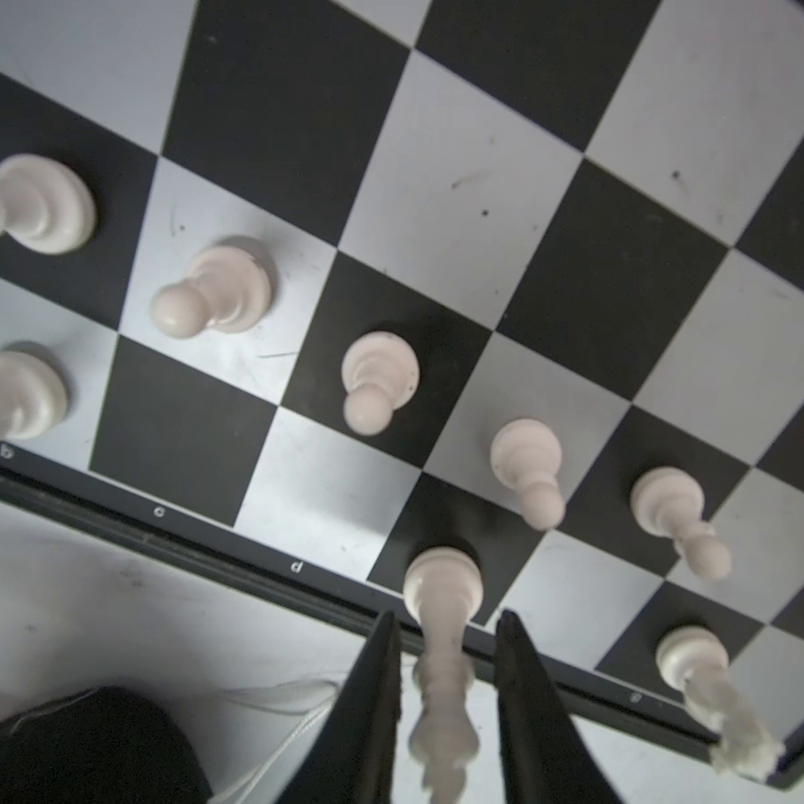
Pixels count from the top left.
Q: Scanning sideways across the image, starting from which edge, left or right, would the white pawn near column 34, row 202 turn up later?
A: Right.
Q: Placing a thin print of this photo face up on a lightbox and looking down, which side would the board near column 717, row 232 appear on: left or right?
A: Right.
